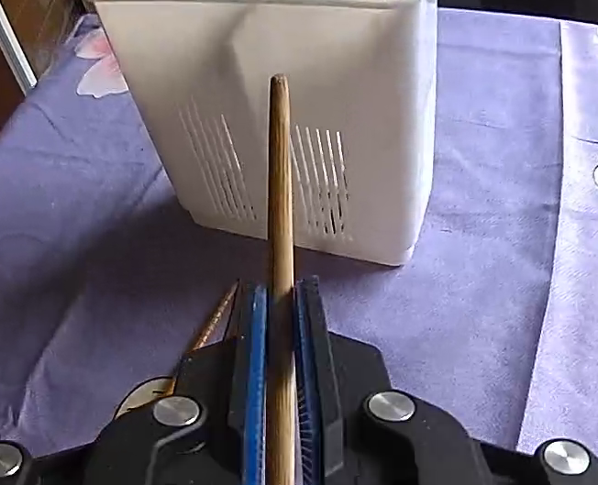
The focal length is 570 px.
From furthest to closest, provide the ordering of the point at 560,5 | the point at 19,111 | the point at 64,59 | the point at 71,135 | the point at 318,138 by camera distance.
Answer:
1. the point at 560,5
2. the point at 64,59
3. the point at 19,111
4. the point at 71,135
5. the point at 318,138

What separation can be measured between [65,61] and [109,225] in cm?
23.7

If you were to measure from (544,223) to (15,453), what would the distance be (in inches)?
11.38

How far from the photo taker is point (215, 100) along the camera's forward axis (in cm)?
23.4

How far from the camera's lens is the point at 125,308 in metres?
0.303

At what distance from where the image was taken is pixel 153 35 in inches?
8.40

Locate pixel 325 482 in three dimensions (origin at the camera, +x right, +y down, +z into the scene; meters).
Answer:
(0.004, 0.034, 0.074)

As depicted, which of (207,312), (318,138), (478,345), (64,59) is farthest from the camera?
(64,59)

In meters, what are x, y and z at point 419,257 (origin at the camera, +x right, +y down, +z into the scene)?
(0.064, 0.009, 0.297)

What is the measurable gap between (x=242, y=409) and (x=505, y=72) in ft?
1.197

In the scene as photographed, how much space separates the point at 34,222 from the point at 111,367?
135mm

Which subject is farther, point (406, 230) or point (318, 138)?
point (406, 230)

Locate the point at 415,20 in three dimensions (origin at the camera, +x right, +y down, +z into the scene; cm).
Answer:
(3.9, -7.3, 17.5)

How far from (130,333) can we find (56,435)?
0.069 meters

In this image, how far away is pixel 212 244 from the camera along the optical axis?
1.057ft

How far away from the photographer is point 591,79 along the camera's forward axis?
1.188 feet

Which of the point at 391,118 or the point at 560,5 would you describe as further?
the point at 560,5

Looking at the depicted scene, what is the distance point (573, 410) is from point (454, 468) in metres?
0.199

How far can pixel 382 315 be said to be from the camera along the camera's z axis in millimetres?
280

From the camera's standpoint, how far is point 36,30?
1.403m

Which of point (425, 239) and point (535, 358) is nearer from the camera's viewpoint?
point (535, 358)

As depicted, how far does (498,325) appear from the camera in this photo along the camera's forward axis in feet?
0.870

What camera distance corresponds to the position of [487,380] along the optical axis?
249 mm
